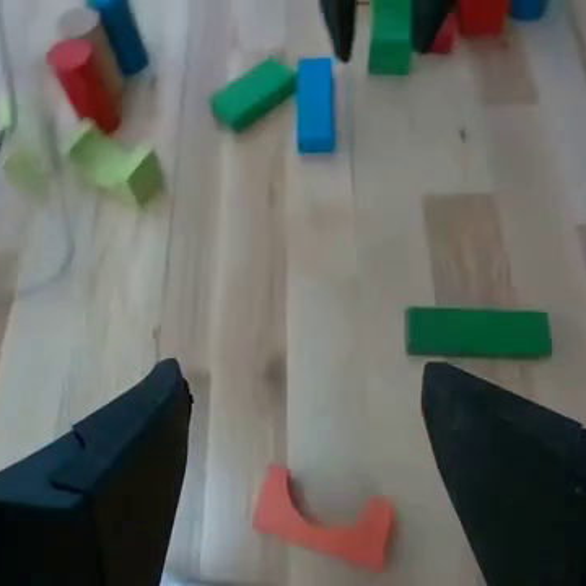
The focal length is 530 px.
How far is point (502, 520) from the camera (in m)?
0.078
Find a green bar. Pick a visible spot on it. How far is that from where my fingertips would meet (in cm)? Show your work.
Where the fingertips would meet: pixel (306, 390), depth ≈ 11.0 cm
Green bar: pixel (479, 332), depth ≈ 28.5 cm
Forward = object depth - fingertip depth = 28.5 - 11.0 = 17.5 cm
Right of the fingertips ≈ 11.0 cm
Down from the fingertips ≈ 0.0 cm
Straight-line distance = √(forward² + right² + down²) = √(17.5² + 11.0² + 0.0²) = 20.7 cm
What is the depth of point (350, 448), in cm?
27.8
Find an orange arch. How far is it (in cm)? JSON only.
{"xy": [329, 539], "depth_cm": 23.4}
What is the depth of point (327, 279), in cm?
32.2
